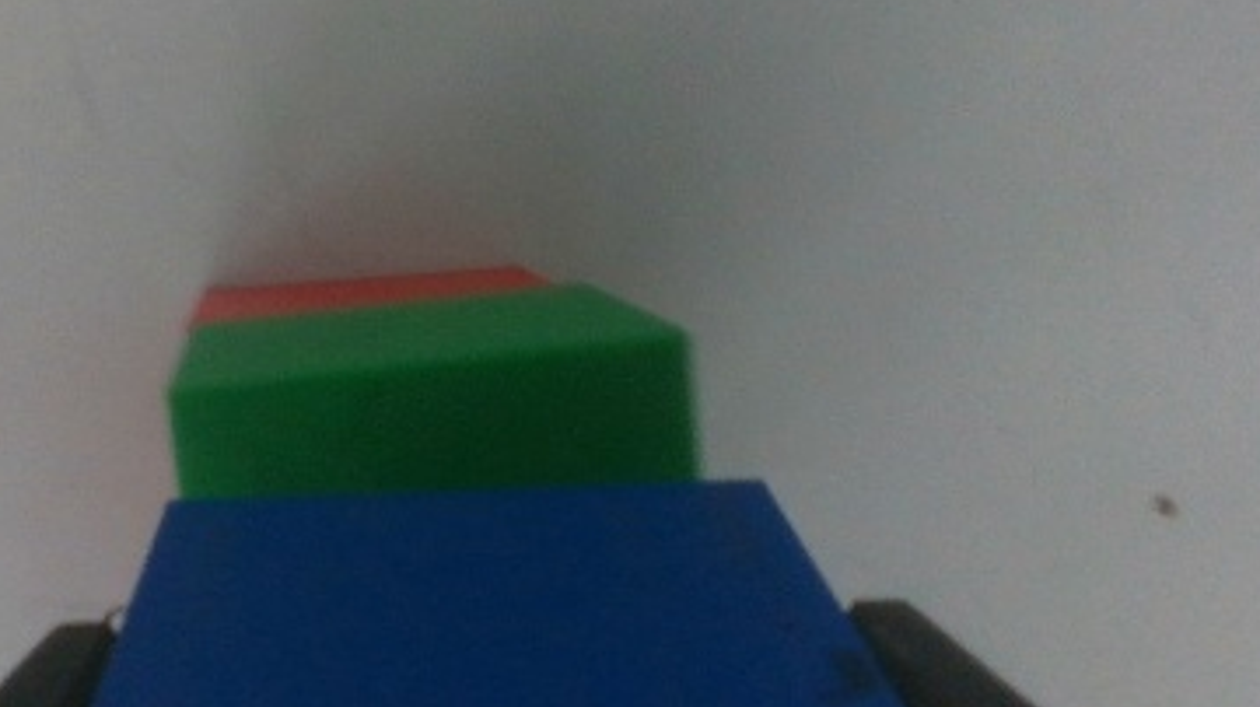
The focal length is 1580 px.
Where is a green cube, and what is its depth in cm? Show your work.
Pixel: (519, 386)
Edge pixels: (169, 400), (687, 380)
Size in pixels = sqrt((687 - 169)^2 + (400 - 380)^2) = 518 px
Actual size: about 4.8 cm
Distance from the camera = focal length * actual size / size in pixels = 1580 * 4.8 / 518 = 14.6 cm
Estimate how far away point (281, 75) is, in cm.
23.9
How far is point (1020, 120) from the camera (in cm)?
24.7
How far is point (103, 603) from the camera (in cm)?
24.8
